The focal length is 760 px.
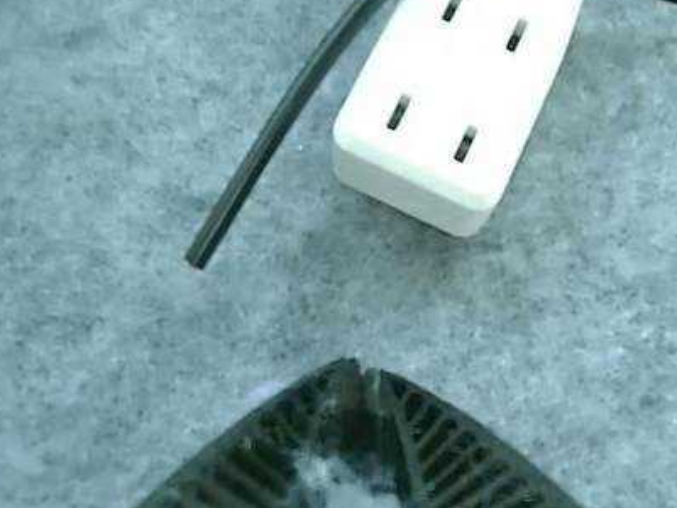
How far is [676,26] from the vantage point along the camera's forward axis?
0.484 ft

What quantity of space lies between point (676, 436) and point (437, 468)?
56mm

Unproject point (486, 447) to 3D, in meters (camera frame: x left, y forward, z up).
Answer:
(-0.020, 0.105, -0.027)

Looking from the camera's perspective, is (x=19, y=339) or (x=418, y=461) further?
(x=19, y=339)

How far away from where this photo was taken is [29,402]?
148 mm

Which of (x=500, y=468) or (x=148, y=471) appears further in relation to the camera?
(x=148, y=471)

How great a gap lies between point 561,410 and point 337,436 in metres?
0.046

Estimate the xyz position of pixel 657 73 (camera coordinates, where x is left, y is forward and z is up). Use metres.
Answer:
(-0.063, 0.146, 0.036)

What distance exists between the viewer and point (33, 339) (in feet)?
0.493

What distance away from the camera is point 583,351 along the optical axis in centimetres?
13.8

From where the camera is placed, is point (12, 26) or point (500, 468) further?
point (12, 26)

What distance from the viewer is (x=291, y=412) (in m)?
0.114

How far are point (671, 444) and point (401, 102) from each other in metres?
0.078

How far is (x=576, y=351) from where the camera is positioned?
138 mm

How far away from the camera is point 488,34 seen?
130 mm

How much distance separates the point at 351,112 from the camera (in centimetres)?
12.8

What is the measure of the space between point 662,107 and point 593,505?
7.7 centimetres
